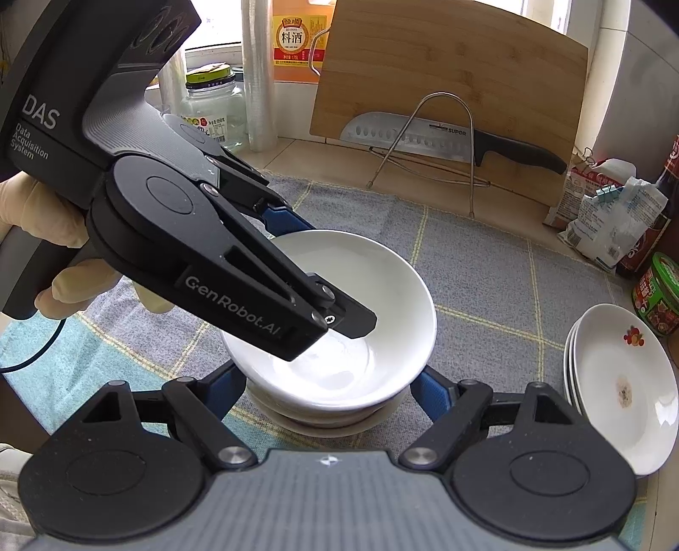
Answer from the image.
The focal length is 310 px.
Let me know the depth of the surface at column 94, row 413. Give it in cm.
Looks like 6.3 centimetres.
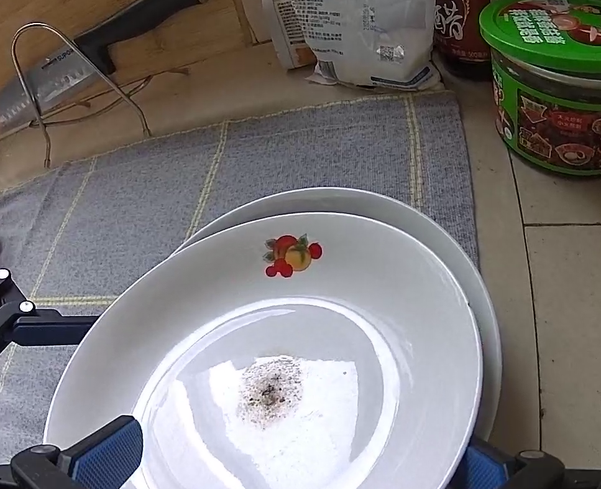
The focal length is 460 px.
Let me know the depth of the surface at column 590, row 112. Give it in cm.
Looks like 18.9 centimetres.
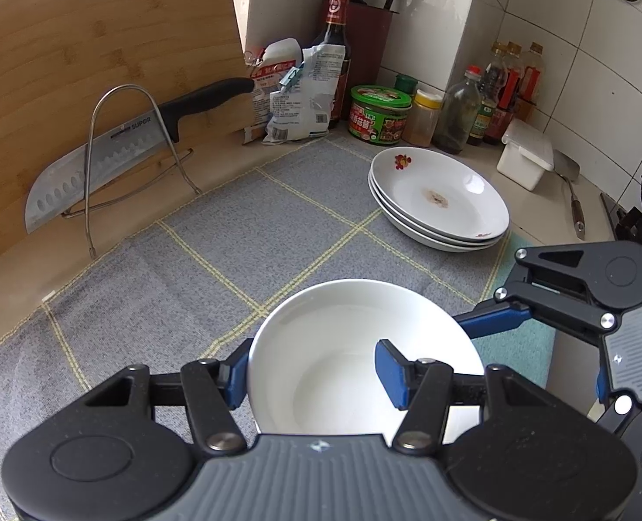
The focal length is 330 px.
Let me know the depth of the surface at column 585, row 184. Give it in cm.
Looks like 66.8 centimetres.
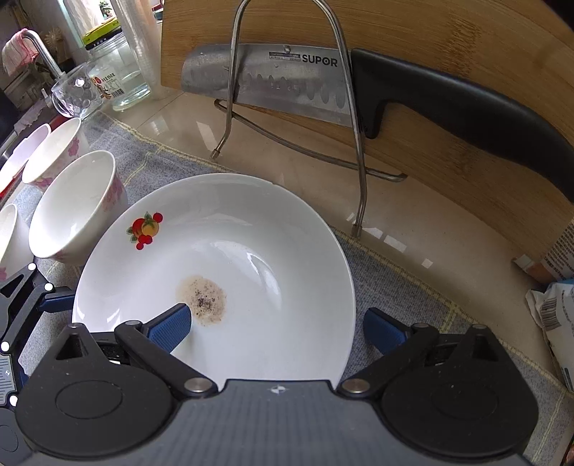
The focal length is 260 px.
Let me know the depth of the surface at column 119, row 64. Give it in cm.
Looks like 26.6 centimetres.
